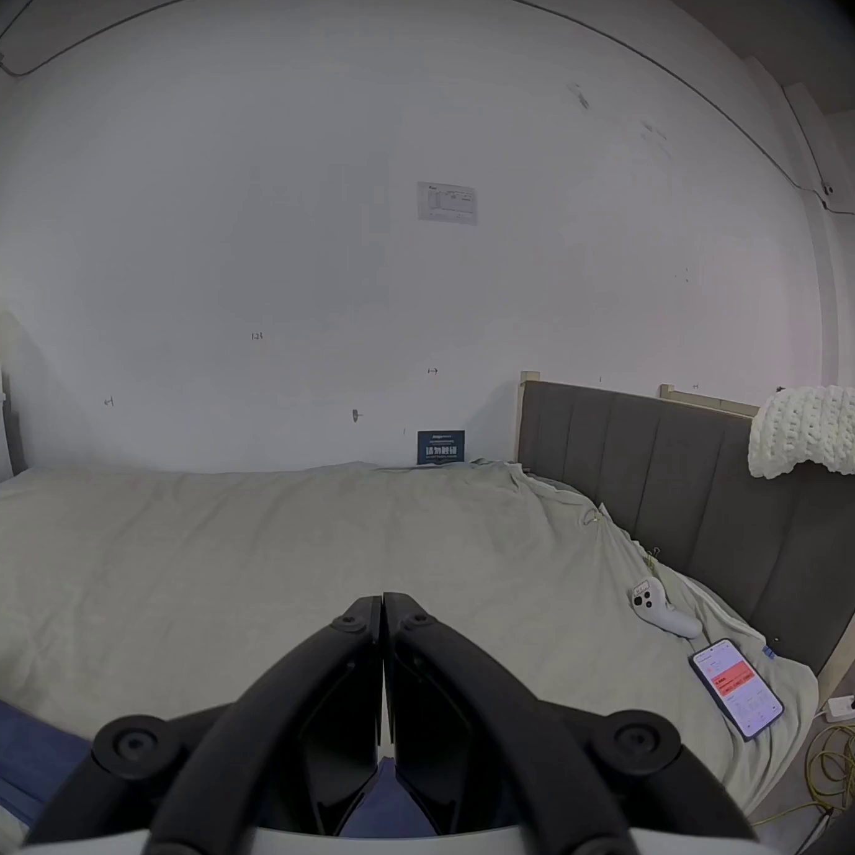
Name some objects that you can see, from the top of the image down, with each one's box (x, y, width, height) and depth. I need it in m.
dark blue sign: [417, 430, 48, 35], 1.273 m
white game controller: [630, 577, 72, 61], 0.398 m

